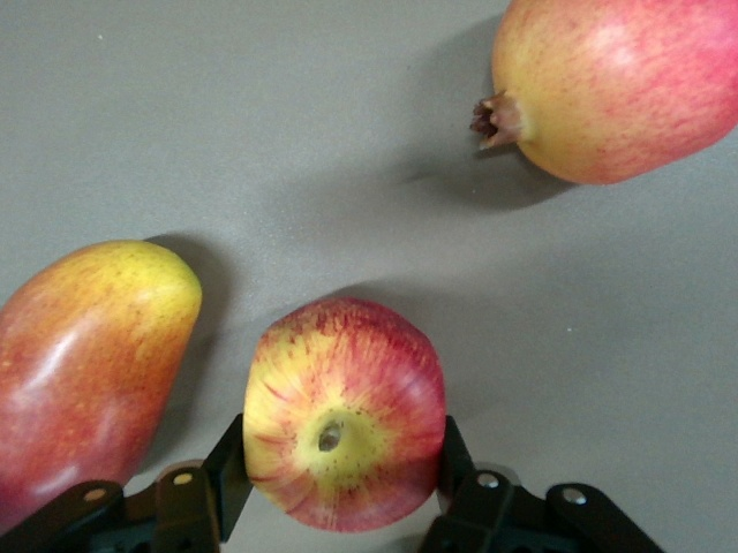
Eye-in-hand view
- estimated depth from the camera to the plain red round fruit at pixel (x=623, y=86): 0.114 m
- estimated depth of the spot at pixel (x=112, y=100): 0.180 m
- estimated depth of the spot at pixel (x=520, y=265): 0.186 m
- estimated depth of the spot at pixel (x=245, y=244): 0.186 m
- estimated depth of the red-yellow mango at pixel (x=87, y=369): 0.142 m
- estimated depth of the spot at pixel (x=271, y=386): 0.126 m
